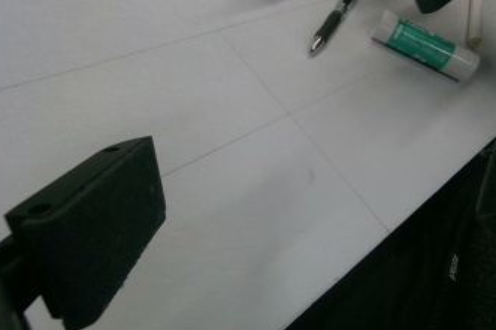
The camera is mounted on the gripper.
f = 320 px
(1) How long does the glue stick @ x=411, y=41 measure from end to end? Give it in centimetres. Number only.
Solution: 9.6
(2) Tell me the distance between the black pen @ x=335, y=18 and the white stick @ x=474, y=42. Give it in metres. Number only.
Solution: 0.159
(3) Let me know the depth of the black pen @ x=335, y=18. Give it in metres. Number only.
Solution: 0.284
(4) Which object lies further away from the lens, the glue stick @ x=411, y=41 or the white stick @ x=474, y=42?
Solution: white stick
